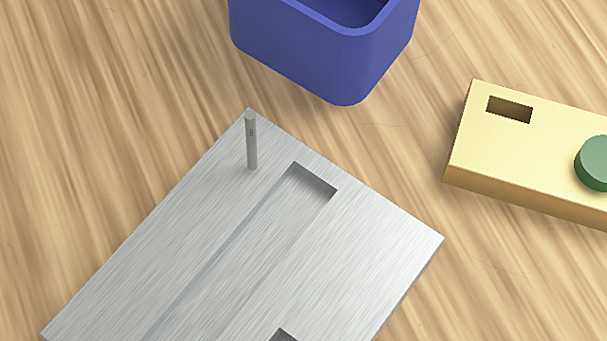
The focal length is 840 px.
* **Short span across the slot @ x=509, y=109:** 0.5 inches
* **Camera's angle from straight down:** 27 deg
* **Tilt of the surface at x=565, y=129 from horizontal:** 0 deg
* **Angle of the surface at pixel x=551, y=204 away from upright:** 0 deg
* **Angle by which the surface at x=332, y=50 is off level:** 90 deg
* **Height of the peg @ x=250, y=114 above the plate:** 2.1 inches
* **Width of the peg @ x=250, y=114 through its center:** 0.2 inches
